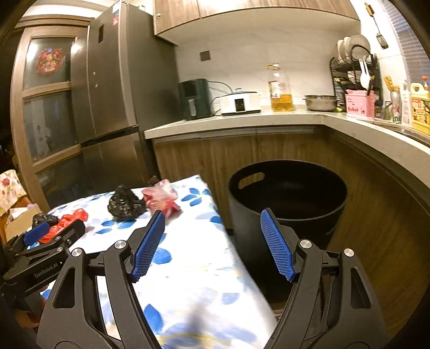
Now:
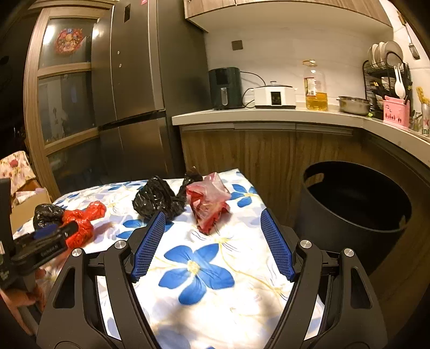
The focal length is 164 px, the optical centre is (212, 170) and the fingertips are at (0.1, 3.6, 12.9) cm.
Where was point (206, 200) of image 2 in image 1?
[153, 200]
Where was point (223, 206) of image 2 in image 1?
[172, 205]
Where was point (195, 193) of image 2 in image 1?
[147, 195]
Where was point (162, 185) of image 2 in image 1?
[126, 191]
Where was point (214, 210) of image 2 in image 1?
[161, 207]
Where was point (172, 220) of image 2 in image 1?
[136, 218]
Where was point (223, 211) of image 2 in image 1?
[174, 209]
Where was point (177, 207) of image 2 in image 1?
[139, 208]
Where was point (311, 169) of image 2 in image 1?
[246, 169]
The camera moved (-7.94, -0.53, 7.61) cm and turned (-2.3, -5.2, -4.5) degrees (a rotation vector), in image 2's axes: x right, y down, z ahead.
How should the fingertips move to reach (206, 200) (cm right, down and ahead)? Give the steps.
Match in image 1: (153, 200)
Lens distortion: too large to triangulate
Depth ≈ 22.7 cm
Right of the camera = (x - centre x) · depth / focal length = (206 - 212) · 22.7 / 164 = -0.8 cm
Down from the camera = (y - centre y) · depth / focal length = (200 - 170) · 22.7 / 164 = 4.2 cm
From the fingertips = (right, down, depth) - fingertips = (-0.8, 4.2, 22.7) - (0.1, 3.6, 12.9) = (-0.9, 0.6, 9.8) cm
Between the fingers? no
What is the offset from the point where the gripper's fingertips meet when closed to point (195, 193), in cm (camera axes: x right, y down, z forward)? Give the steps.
Match in image 1: (147, 195)
Lens distortion: too large to triangulate
Depth ≈ 24.5 cm
Right of the camera = (x - centre x) · depth / focal length = (195 - 212) · 24.5 / 164 = -2.5 cm
Down from the camera = (y - centre y) · depth / focal length = (193 - 170) · 24.5 / 164 = 3.4 cm
From the fingertips = (right, down, depth) - fingertips = (-2.5, 3.4, 24.5) - (0.1, 3.6, 12.9) = (-2.6, -0.2, 11.6) cm
Between the fingers? no
